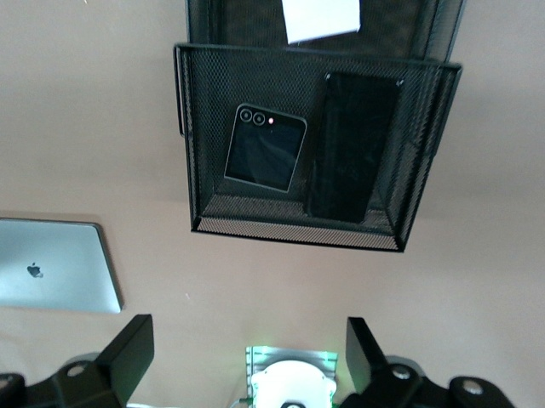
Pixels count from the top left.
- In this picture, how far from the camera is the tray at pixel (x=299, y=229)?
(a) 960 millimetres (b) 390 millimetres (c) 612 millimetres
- b
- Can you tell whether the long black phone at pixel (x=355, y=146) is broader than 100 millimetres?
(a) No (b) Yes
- a
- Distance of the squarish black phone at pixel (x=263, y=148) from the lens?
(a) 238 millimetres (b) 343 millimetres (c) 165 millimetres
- b
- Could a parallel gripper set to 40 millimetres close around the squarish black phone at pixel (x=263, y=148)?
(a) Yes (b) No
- b
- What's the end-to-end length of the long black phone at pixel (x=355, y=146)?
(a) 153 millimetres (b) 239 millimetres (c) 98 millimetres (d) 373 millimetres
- a
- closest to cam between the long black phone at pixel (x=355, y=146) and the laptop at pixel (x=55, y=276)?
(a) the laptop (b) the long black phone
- b
